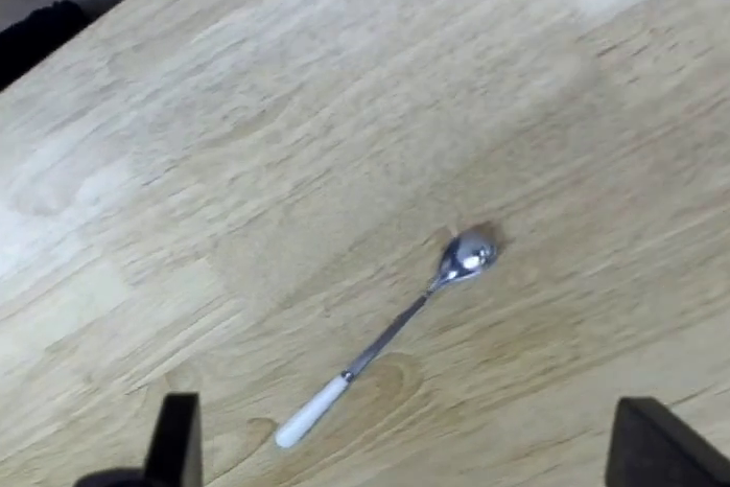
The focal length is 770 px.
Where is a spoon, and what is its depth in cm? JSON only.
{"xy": [469, 252], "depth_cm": 40.4}
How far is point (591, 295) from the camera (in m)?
0.412
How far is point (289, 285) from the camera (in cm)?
44.3
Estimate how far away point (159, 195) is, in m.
0.441
